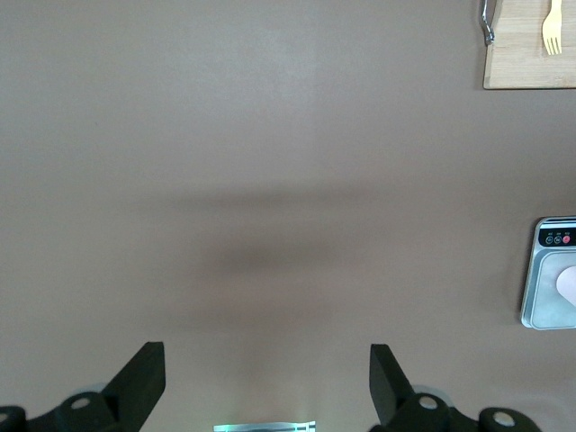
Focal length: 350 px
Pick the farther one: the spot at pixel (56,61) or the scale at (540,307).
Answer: scale at (540,307)
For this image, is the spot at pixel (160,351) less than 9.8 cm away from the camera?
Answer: no
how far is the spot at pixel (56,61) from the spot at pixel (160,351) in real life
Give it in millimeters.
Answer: 502
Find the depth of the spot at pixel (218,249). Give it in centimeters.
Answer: 55.8
